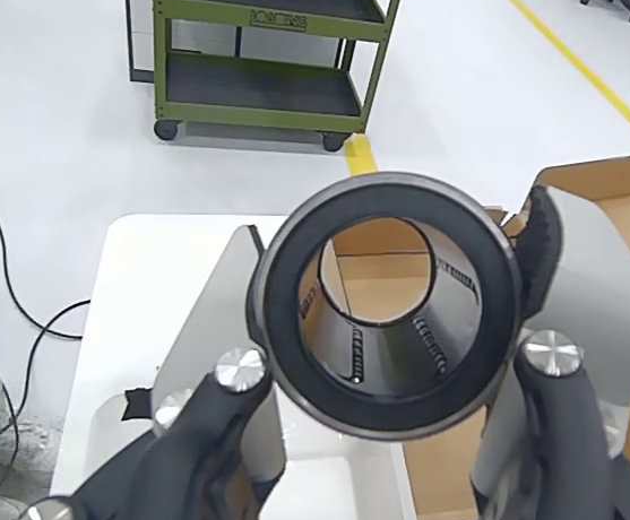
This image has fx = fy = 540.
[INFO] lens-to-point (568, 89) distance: 226.6 cm
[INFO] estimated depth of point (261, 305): 10.5 cm
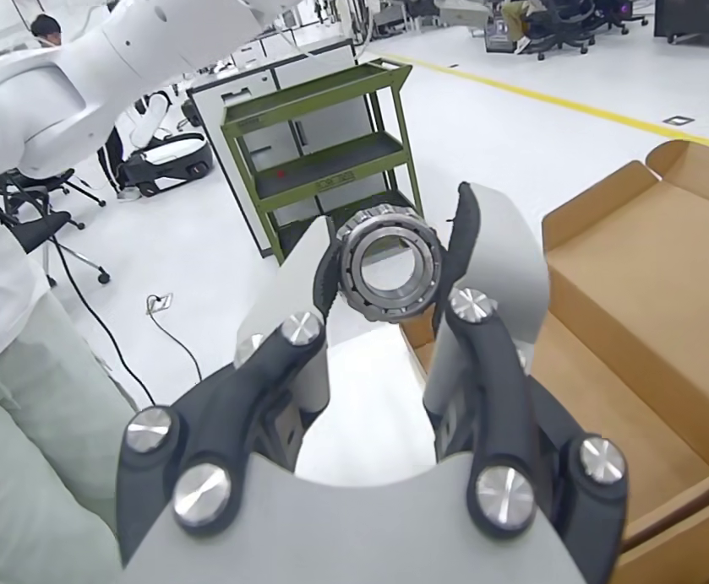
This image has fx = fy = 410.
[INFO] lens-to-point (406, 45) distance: 482.8 cm
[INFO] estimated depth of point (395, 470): 48.7 cm
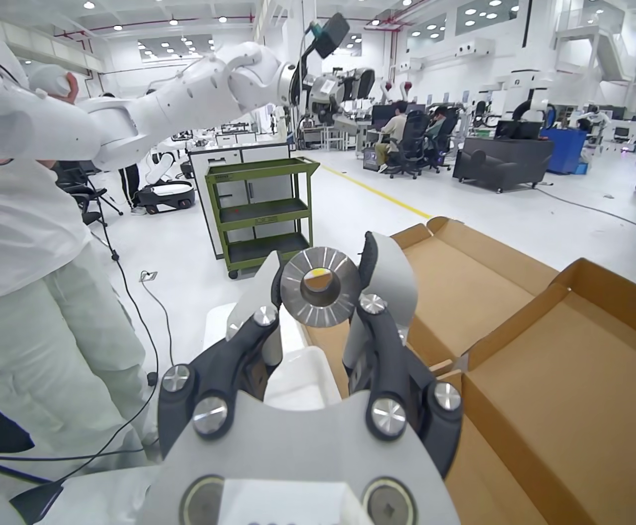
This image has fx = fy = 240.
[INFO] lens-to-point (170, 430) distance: 5.9 cm
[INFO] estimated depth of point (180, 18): 497.8 cm
